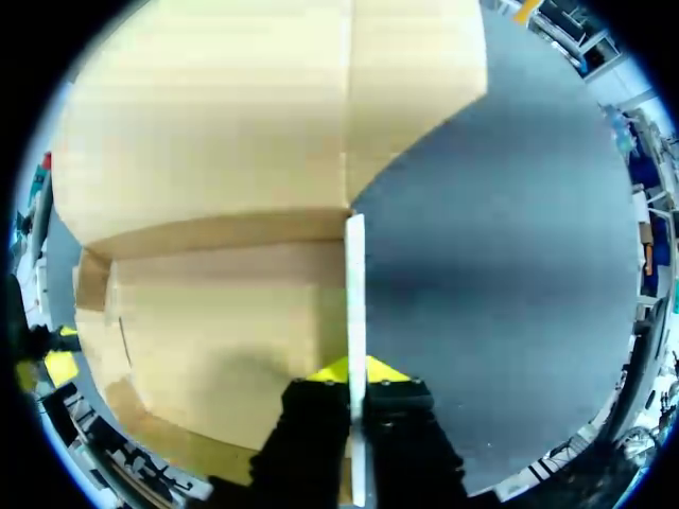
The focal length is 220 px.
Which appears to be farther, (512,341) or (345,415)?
(512,341)

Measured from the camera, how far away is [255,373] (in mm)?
105

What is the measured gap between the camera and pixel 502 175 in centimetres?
10.7

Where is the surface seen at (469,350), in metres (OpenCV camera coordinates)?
(0.066, 0.045, 0.109)

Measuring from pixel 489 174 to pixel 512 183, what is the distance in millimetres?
20

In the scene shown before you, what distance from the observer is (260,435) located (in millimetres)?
106

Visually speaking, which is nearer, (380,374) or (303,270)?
(380,374)

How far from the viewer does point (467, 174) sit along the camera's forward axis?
10.7 cm

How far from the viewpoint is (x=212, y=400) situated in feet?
0.345

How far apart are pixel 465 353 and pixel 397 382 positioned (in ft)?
0.190

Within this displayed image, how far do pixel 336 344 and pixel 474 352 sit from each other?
0.261ft

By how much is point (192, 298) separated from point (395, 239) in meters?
0.118

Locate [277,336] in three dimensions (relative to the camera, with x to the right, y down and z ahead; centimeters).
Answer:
(-3.9, 3.3, 10.4)

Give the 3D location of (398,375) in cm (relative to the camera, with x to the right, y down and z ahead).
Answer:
(1.8, 4.2, 8.1)

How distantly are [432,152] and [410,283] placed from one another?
0.245 feet

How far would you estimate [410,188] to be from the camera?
0.107m

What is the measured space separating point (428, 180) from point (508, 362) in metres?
0.124

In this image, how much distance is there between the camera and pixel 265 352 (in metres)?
0.105

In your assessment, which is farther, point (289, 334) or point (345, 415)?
point (289, 334)

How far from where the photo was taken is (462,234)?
0.108m

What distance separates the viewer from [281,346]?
10.5cm
